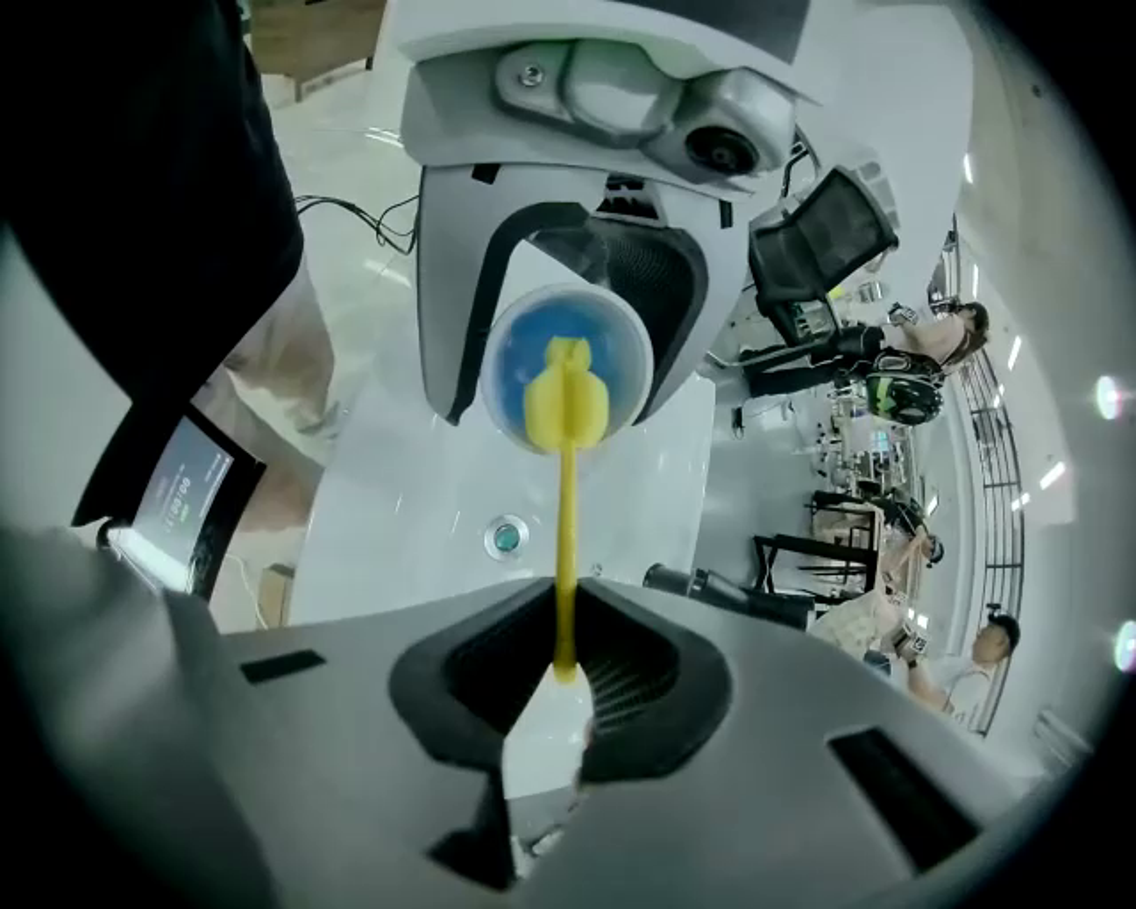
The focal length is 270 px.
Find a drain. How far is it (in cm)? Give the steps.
Position in the image: (506, 535)
Endpoints: (506, 515), (506, 560)
Size in pixels = 560 − 515 = 45 px
Actual size ≈ 4.2 cm
Distance from the camera = focal length × actual size / size in pixels = 270 × 4.2 / 45 = 25.2 cm
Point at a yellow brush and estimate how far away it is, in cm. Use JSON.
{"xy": [565, 398], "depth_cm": 12.8}
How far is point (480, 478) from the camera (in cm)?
23.3
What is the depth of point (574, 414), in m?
0.127
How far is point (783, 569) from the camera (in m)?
1.788
